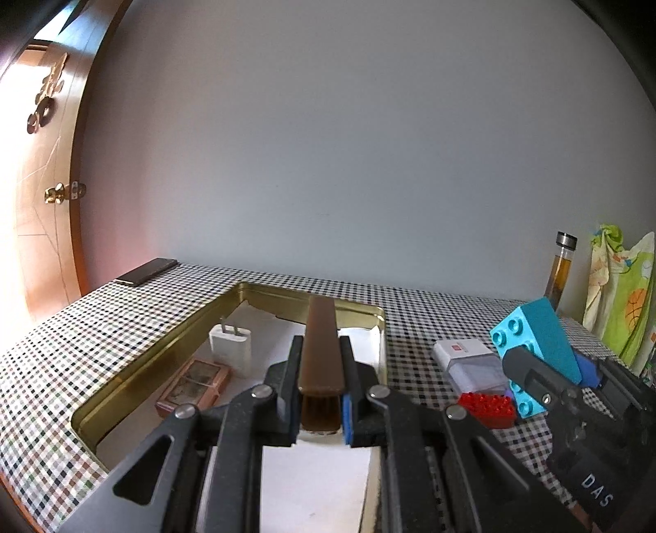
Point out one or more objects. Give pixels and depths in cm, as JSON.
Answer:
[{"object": "gold tin tray", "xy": [370, 315], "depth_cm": 30.4}, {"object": "brown comb", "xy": [322, 349], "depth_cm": 10.3}, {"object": "red block", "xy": [487, 408], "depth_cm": 17.5}, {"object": "white charger", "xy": [231, 346], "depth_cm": 20.8}, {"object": "pink case", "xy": [192, 385], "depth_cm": 17.8}, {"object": "checkered table", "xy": [123, 303], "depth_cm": 32.3}]

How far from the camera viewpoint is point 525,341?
0.324ft

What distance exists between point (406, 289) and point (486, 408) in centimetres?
35.9

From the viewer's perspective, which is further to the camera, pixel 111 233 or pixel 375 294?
pixel 111 233

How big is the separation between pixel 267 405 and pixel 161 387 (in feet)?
0.585

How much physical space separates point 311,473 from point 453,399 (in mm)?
168

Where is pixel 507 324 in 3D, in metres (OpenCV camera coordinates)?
(0.105, 0.025, 0.112)

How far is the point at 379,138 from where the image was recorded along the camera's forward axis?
0.443 metres

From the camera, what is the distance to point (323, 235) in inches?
20.47

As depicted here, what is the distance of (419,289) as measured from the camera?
1.755 feet

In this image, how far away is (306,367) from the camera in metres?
0.091

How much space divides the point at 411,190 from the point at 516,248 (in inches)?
12.46

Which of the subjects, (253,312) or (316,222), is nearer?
(253,312)

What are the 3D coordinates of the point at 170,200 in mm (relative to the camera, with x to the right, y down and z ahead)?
(-373, -197, 521)

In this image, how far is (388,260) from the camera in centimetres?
52.3

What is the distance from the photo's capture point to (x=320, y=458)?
5.93 inches

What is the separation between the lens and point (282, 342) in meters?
0.287

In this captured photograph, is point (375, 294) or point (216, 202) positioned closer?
point (375, 294)
